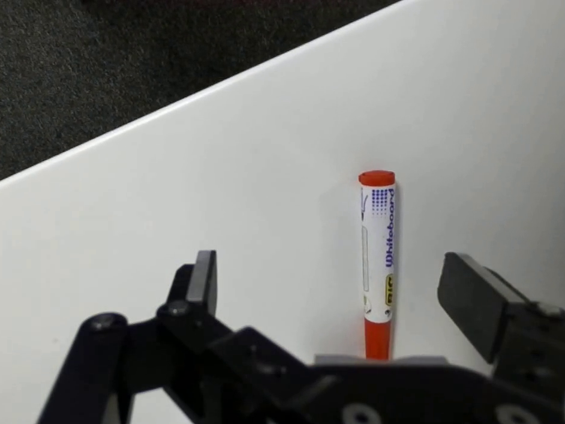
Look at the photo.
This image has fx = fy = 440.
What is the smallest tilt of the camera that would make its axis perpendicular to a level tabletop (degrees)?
17

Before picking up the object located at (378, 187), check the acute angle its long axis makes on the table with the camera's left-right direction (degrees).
85

